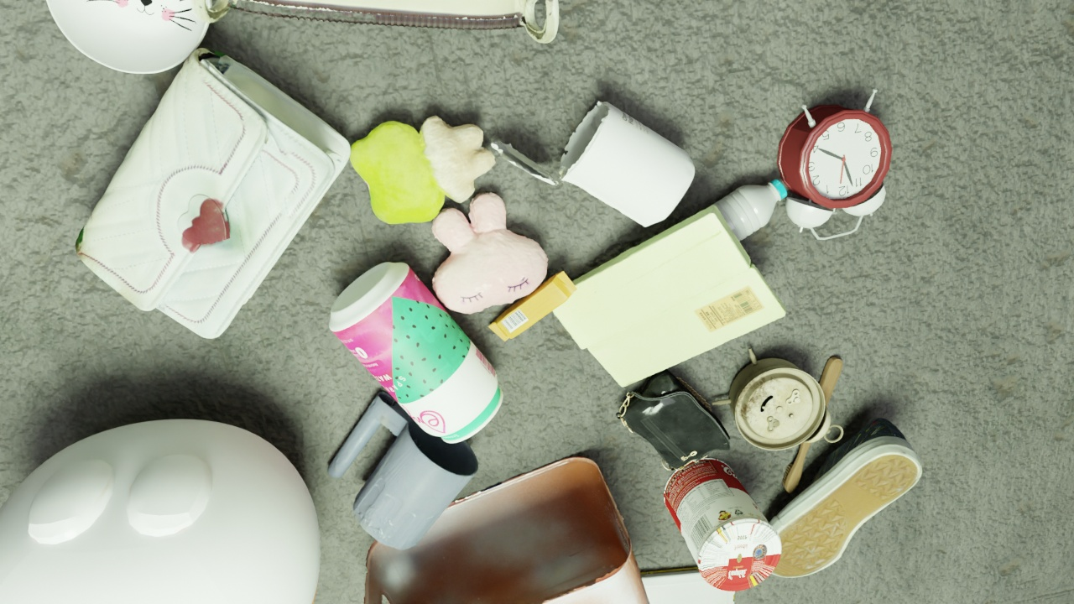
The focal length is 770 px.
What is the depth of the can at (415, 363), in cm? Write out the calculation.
Edges: (353, 280), (485, 425)
Real size ≈ 18.0 cm
Size in the image = √((485 − 353)² + (425 − 280)²) = 196 px
Distance = focal length × real size / size in the image = 770 × 18.0 / 196 = 70.7 cm
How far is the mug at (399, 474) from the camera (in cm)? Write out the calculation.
Edges: (463, 442), (391, 547)
Real size ≈ 12.6 cm
Size in the image = √((463 − 391)² + (547 − 442)²) = 127 px
Distance = focal length × real size / size in the image = 770 × 12.6 / 127 = 76.4 cm
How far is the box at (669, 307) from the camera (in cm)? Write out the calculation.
Edges: (579, 348), (750, 258)
Real size ≈ 18.2 cm
Size in the image = √((750 − 579)² + (348 − 258)²) = 193 px
Distance = focal length × real size / size in the image = 770 × 18.2 / 193 = 72.6 cm
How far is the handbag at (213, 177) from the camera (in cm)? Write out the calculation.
Edges: (282, 91), (130, 303)
Real size ≈ 21.0 cm
Size in the image = √((282 − 130)² + (303 − 91)²) = 261 px
Distance = focal length × real size / size in the image = 770 × 21.0 / 261 = 62.0 cm
